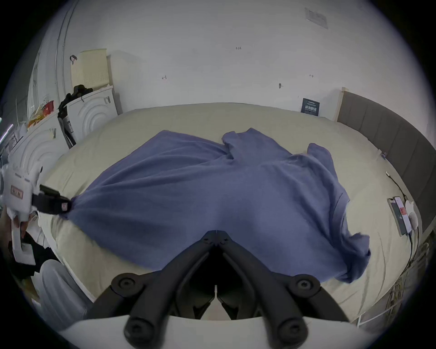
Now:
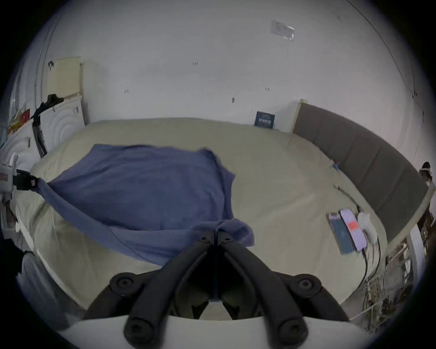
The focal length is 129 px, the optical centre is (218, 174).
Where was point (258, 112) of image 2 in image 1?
[304, 99]
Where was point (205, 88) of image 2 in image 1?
[250, 73]
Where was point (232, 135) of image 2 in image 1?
[291, 120]
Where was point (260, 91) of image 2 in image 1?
[304, 78]
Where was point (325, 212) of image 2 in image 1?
[386, 197]
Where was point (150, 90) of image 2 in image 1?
[190, 75]
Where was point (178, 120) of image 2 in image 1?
[226, 105]
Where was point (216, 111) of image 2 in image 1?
[262, 97]
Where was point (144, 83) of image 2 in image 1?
[182, 69]
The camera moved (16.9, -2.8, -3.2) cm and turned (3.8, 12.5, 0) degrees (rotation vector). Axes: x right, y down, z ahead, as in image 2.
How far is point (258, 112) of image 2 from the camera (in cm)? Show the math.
In image 1: (304, 99)
Lens distortion: too large to triangulate
Depth ~ 100.9 cm
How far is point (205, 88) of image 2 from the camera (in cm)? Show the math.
In image 1: (250, 73)
Lens distortion: too large to triangulate
Depth ~ 88.9 cm
